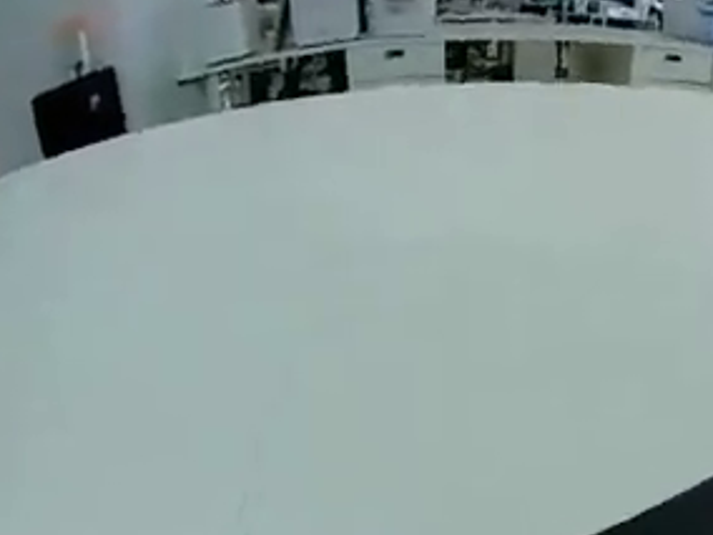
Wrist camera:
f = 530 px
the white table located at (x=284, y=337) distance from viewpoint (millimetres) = 261
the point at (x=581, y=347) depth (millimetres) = 215
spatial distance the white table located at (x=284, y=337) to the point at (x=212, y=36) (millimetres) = 2191
